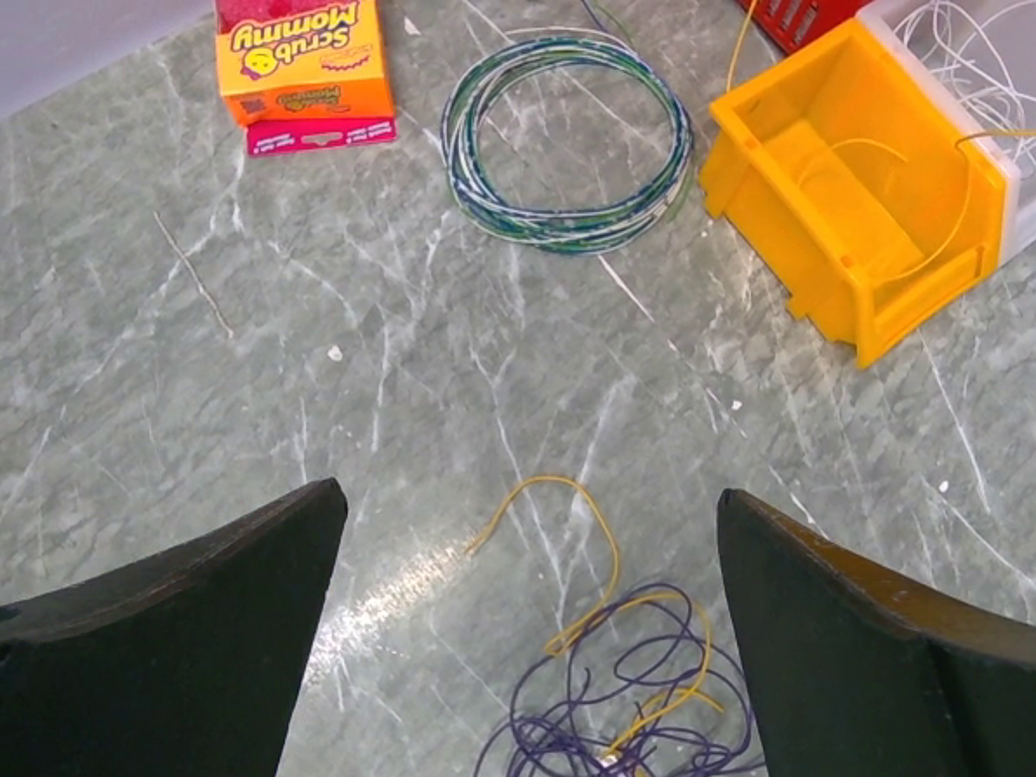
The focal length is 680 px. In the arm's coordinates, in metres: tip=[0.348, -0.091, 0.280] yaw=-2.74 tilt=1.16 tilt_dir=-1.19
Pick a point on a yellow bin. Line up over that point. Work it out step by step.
Yellow bin: pixel (840, 169)
Spot straight below the gripper: (525, 572)
Offset right in the picture ~ 0.218 m
Offset up in the picture ~ 0.282 m
Picture right, in the arm's axes = (cos(yaw), sin(yaw)) = (cos(-2.74), sin(-2.74)) = (-0.920, -0.391)
Picture up, in the arm's axes = (-sin(yaw), cos(yaw)) = (0.391, -0.920)
Move = offset right * picture right + offset up * picture up = 0.218 * (-0.920, -0.391) + 0.282 * (0.391, -0.920) = (-0.090, -0.345) m
New position = tip + move = (0.348, -0.091) + (-0.090, -0.345) = (0.258, -0.436) m
Distance to move = sqrt((-0.090)**2 + (-0.345)**2) = 0.357 m
Lined up before the move (within 0.02 m)? 0.357 >= 0.02, so no
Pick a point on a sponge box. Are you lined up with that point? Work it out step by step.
Sponge box: pixel (315, 61)
Spot straight below the gripper: (525, 572)
Offset right in the picture ~ -0.142 m
Offset up in the picture ~ 0.316 m
Picture right, in the arm's axes = (cos(yaw), sin(yaw)) = (cos(-2.74), sin(-2.74)) = (-0.920, -0.391)
Picture up, in the arm's axes = (-sin(yaw), cos(yaw)) = (0.391, -0.920)
Move = offset right * picture right + offset up * picture up = -0.142 * (-0.920, -0.391) + 0.316 * (0.391, -0.920) = (0.254, -0.235) m
New position = tip + move = (0.348, -0.091) + (0.254, -0.235) = (0.602, -0.326) m
Distance to move = sqrt(0.254**2 + (-0.235)**2) = 0.346 m
Lined up (within 0.02 m)? 0.346 >= 0.02, so no
